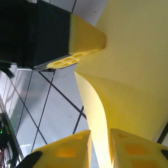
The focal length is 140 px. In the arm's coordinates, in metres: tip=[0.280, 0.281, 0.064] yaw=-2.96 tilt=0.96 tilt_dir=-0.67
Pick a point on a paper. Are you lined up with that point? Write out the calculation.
Paper: pixel (149, 66)
Going straight down, the gripper lands at: (137, 129)
Offset right in the image ≈ 0.019 m
Offset up in the image ≈ 0.057 m
Image right, in the arm's axes = (cos(yaw), sin(yaw)) = (cos(-2.96), sin(-2.96)) = (-0.984, -0.181)
Image up, in the arm's axes = (-sin(yaw), cos(yaw)) = (0.181, -0.984)
Move = offset right * image right + offset up * image up = 0.019 * (-0.984, -0.181) + 0.057 * (0.181, -0.984) = (-0.008, -0.060) m
Goal = tip + move = (0.280, 0.281) + (-0.008, -0.060) = (0.272, 0.221) m
Distance to move = sqrt((-0.008)^2 + (-0.060)^2) = 0.061 m
Lined up (within 0.02 m)? 0.061 >= 0.02, so no
